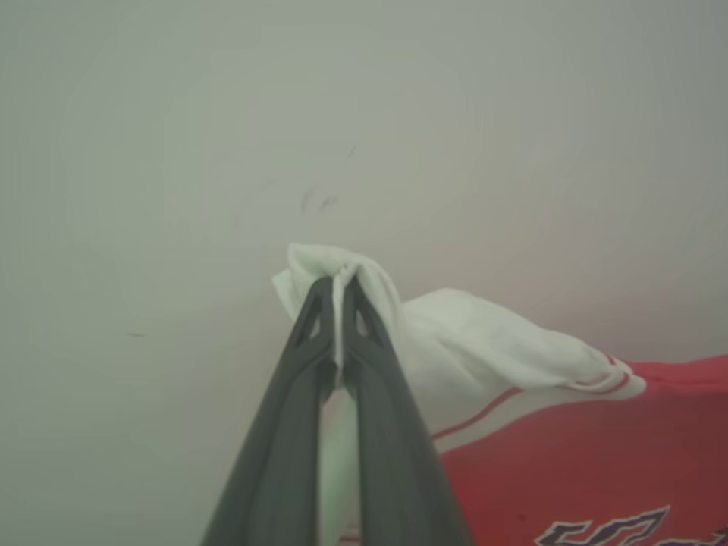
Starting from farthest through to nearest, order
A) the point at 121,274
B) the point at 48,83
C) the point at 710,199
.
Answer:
1. the point at 710,199
2. the point at 121,274
3. the point at 48,83

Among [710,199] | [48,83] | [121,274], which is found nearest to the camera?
[48,83]

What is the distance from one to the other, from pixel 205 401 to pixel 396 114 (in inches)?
9.63

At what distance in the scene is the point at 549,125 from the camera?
0.239m

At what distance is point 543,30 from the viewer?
220 millimetres

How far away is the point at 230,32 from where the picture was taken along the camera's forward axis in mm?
201

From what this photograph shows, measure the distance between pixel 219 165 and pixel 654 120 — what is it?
294 mm

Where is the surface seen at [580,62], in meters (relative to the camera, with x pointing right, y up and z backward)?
(0.138, 0.135, -0.231)

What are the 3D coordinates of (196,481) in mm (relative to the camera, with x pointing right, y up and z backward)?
(-137, -171, -304)

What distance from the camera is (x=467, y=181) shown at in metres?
0.243

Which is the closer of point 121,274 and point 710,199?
point 121,274

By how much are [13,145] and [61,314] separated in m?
0.109

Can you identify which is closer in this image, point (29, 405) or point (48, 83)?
point (48, 83)

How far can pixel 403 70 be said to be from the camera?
217 millimetres

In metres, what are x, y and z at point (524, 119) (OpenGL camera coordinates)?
(0.102, 0.098, -0.234)

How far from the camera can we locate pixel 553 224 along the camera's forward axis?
26.9 cm

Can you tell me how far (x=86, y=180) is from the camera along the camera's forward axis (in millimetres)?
212

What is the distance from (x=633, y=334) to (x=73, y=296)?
433 mm

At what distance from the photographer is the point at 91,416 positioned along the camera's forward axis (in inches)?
10.75

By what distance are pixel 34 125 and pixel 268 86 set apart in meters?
0.135

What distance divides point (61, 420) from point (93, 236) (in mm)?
154

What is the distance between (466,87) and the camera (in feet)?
0.740

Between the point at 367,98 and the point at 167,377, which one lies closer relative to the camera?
the point at 367,98
